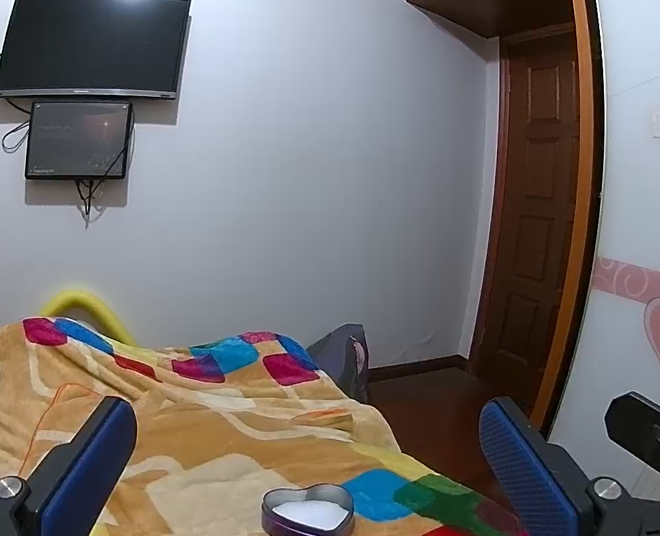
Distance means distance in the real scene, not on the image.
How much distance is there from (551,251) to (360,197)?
995 millimetres

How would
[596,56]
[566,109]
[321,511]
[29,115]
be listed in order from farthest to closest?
[566,109] > [29,115] > [596,56] > [321,511]

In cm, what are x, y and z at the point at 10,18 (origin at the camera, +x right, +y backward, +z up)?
(-115.6, -95.3, 95.1)

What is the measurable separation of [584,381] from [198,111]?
1.684 metres

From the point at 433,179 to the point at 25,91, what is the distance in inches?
75.21

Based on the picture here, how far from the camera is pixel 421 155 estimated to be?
2009 mm

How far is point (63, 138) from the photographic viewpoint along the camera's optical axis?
1175 millimetres

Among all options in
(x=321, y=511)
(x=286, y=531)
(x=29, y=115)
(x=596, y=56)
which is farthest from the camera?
(x=29, y=115)

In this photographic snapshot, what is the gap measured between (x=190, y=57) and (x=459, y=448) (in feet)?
6.358

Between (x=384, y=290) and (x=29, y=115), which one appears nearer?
(x=29, y=115)

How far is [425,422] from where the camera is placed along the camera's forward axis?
1.767 metres

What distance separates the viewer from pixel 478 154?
87.02 inches

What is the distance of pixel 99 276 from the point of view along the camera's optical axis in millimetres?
1396

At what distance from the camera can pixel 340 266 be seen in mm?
1898

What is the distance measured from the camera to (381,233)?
197.1cm

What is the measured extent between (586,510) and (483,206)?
238.7 centimetres

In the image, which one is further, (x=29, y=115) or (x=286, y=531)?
(x=29, y=115)

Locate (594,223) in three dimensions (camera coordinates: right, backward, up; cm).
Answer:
(82.1, -107.7, 14.3)

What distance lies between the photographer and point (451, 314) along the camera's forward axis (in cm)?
233.4

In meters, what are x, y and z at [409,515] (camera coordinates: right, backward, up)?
(0.097, -0.410, -0.286)

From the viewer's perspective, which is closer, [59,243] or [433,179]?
[59,243]

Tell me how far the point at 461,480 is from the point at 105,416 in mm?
1565

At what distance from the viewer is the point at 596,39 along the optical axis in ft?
3.205
